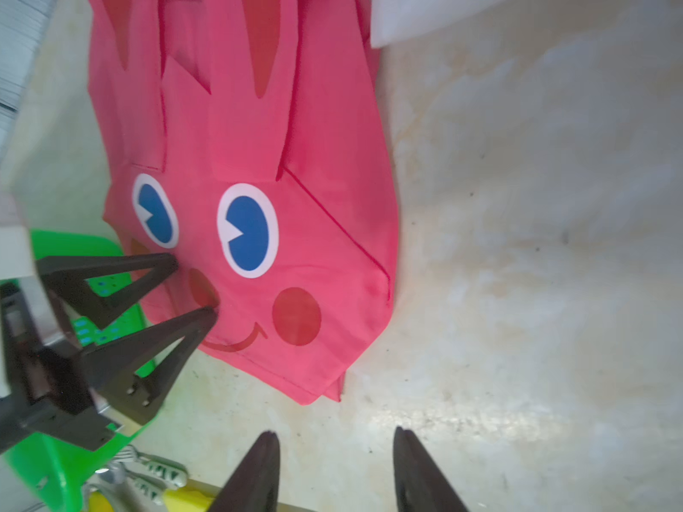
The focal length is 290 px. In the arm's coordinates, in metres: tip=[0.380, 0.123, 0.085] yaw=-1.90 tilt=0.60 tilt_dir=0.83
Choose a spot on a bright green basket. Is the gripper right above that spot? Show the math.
Bright green basket: pixel (71, 468)
Spot straight below the gripper: (411, 341)
Offset right in the image ≈ -0.229 m
Offset up in the image ≈ -0.123 m
Image right, in the arm's axes = (cos(yaw), sin(yaw)) = (cos(-1.90), sin(-1.90)) = (-0.323, -0.946)
Image up, in the arm's axes = (-sin(yaw), cos(yaw)) = (0.946, -0.323)
Move = offset right × image right + offset up × image up = -0.229 × (-0.323, -0.946) + (-0.123) × (0.946, -0.323) = (-0.042, 0.256) m
Target = tip + move = (0.380, 0.123) + (-0.042, 0.256) = (0.338, 0.379) m
Distance to move = √((-0.042)² + 0.256²) = 0.259 m
Lined up (within 0.02 m)? 0.259 ≥ 0.02, so no
